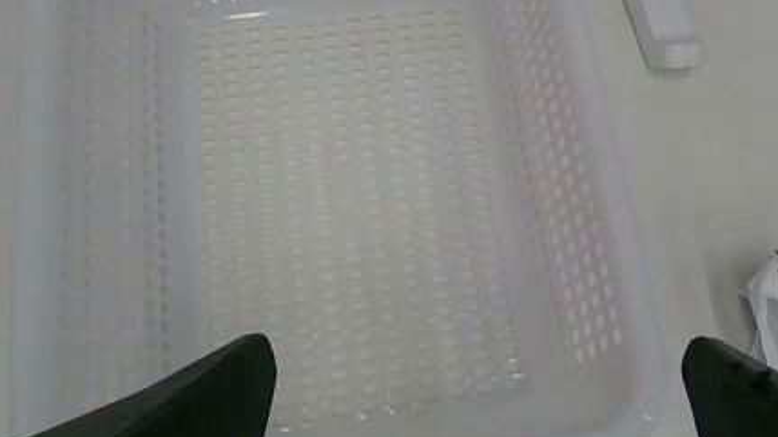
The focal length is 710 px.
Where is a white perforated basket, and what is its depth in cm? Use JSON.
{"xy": [316, 113], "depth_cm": 43.6}
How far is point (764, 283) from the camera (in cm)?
38.1
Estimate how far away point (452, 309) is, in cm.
40.5
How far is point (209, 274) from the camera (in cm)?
40.0
